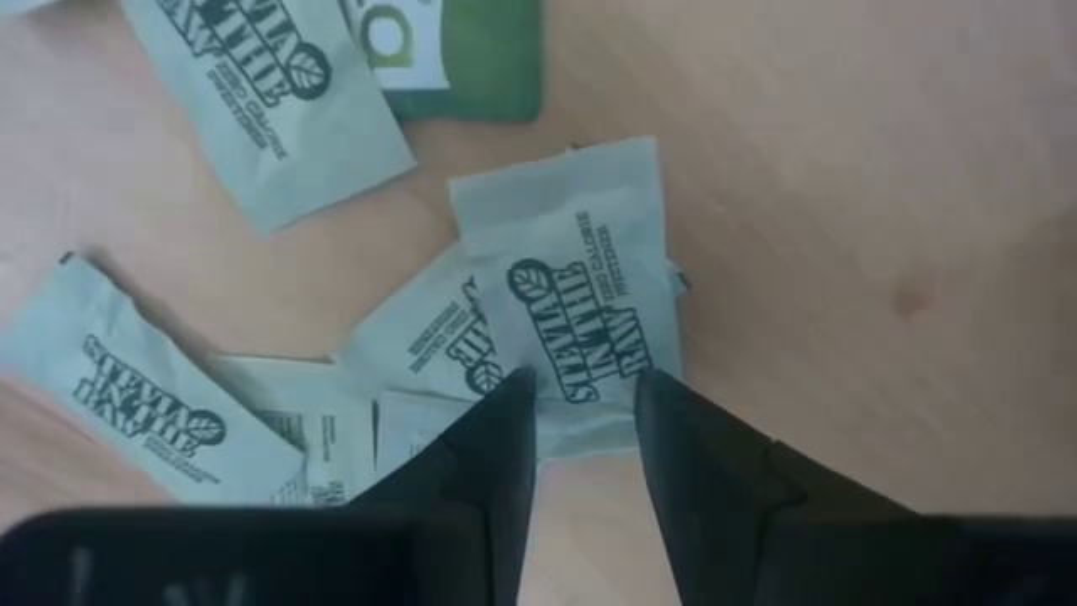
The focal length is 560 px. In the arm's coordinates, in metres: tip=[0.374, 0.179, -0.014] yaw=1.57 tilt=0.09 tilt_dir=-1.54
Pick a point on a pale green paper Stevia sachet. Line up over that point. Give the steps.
Pale green paper Stevia sachet: at (572, 287)
Spot straight below the gripper: (589, 396)
Gap right in the picture ≈ -0.004 m
Gap up in the picture ≈ 0.023 m
Picture right, in the arm's axes = (cos(yaw), sin(yaw)) = (cos(1.57), sin(1.57)) = (0.001, 1.000)
Picture up, in the arm's axes = (-sin(yaw), cos(yaw)) = (-1.000, 0.001)
Move = gap right × picture right + gap up × picture up = -0.004 × (0.001, 1.000) + 0.023 × (-1.000, 0.001) = (-0.023, -0.004) m
Target = tip + move = (0.374, 0.179) + (-0.023, -0.004) = (0.351, 0.175) m
Distance to move = √((-0.023)² + (-0.004)²) = 0.023 m
Lined up already (within 0.02 m)? 0.023 ≥ 0.02, so no
